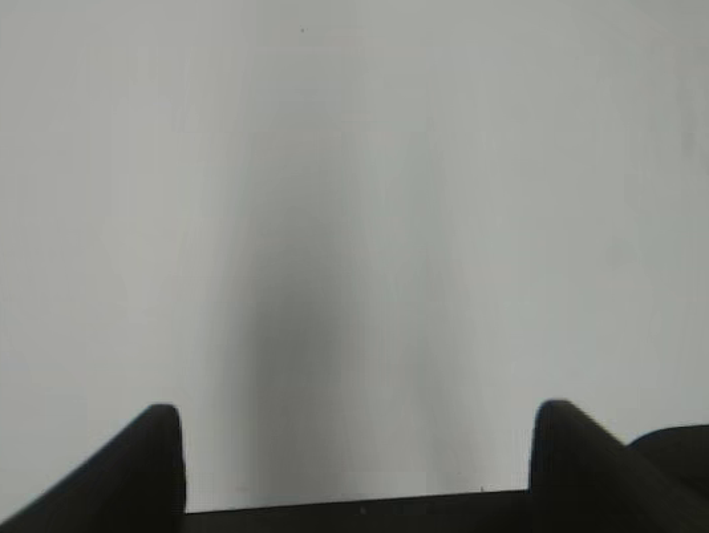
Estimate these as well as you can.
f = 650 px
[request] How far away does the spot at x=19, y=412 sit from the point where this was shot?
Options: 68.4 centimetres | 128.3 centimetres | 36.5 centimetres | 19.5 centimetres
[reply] 36.5 centimetres
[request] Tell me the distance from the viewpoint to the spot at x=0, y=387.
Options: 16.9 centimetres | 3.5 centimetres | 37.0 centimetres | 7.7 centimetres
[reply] 37.0 centimetres
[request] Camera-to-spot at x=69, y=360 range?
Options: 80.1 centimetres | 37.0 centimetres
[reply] 37.0 centimetres
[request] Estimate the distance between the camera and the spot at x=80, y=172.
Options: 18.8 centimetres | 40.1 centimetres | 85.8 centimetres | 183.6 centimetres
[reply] 40.1 centimetres
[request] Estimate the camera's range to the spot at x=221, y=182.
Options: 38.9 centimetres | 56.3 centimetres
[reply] 38.9 centimetres
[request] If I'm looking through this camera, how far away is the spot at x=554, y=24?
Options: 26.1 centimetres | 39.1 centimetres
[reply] 39.1 centimetres
